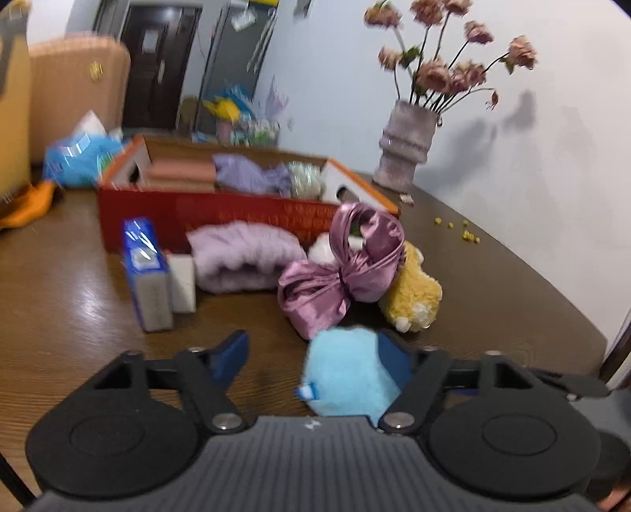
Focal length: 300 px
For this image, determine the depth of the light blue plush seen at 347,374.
15.2 cm
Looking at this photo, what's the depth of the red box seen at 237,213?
26.1 cm
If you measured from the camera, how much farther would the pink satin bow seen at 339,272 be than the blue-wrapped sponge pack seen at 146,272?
7.4 cm
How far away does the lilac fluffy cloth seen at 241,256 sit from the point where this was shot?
22.6 cm
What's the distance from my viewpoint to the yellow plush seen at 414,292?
24.0 cm
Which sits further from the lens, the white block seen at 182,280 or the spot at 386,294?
The spot at 386,294
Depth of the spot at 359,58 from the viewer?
116.6 cm
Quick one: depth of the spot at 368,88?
112.9 cm
